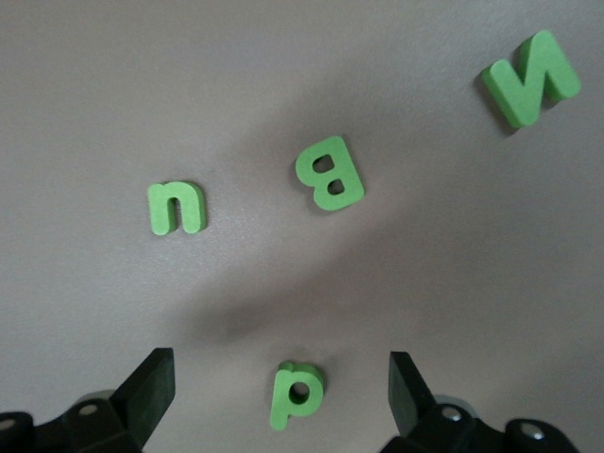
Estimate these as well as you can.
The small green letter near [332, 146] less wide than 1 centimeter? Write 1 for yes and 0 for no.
0
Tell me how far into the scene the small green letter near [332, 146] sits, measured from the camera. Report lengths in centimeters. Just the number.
16.3
